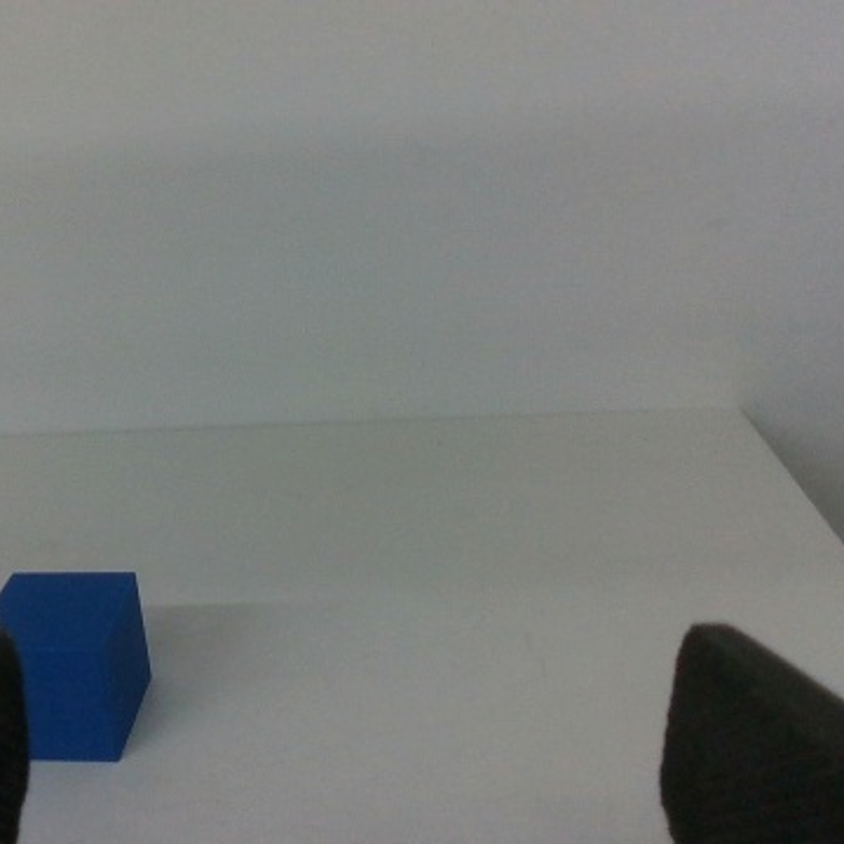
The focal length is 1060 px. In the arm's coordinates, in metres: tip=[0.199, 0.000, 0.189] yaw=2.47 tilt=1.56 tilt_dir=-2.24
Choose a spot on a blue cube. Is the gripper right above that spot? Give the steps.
Blue cube: at (69, 664)
Going straight down, the gripper lands: below the picture
Gap right in the picture ≈ -0.095 m
Gap up in the picture ≈ 0.219 m
Picture right, in the arm's axes = (cos(yaw), sin(yaw)) = (cos(2.47), sin(2.47)) = (-0.783, 0.622)
Picture up, in the arm's axes = (-sin(yaw), cos(yaw)) = (-0.622, -0.783)
Move = gap right × picture right + gap up × picture up = -0.095 × (-0.783, 0.622) + 0.219 × (-0.622, -0.783) = (-0.062, -0.231) m
Target = tip + move = (0.199, 0.000) + (-0.062, -0.231) = (0.137, -0.231) m
Distance to move = √((-0.062)² + (-0.231)²) = 0.239 m
Lined up (within 0.02 m)? 0.239 ≥ 0.02, so no
